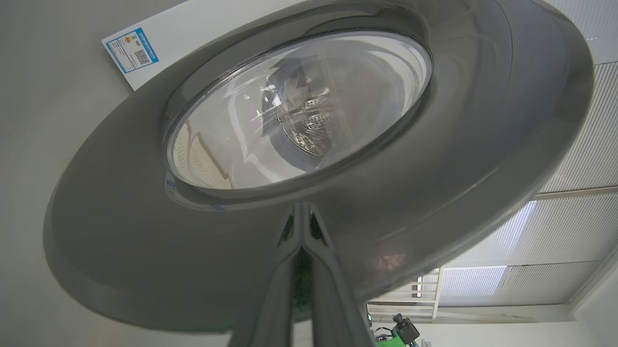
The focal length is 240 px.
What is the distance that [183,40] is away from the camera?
0.444 meters

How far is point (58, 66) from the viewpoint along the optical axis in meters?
0.389

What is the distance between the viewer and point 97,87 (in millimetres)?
455

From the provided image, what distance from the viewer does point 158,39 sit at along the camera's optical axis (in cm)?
45.2

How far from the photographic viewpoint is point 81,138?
418 mm

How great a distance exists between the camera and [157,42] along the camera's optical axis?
45.4 centimetres

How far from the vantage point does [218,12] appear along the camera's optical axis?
0.400m

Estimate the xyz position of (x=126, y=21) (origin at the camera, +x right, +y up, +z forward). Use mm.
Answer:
(-359, 290, 443)

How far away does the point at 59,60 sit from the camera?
39.0 centimetres

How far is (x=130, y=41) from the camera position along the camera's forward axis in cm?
46.2

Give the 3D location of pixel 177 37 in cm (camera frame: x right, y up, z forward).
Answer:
(-25.3, 25.4, 44.2)

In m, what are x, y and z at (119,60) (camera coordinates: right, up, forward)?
(-0.409, 0.234, 0.491)
